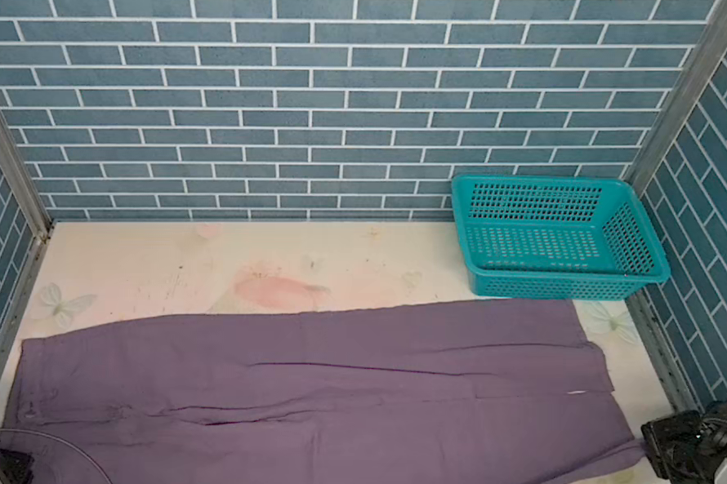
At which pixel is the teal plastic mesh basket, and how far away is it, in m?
(516, 237), 1.217 m
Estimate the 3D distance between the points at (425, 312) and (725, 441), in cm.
54.2
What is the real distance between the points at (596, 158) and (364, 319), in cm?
54.6
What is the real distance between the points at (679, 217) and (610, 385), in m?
0.337
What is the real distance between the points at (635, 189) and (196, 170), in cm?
85.6
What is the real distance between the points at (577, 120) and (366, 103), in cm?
38.8
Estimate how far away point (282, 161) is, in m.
1.135
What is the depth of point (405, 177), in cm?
119.0
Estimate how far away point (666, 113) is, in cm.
106.1
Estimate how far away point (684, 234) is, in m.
1.054
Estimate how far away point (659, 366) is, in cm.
105.0
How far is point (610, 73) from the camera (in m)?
1.014
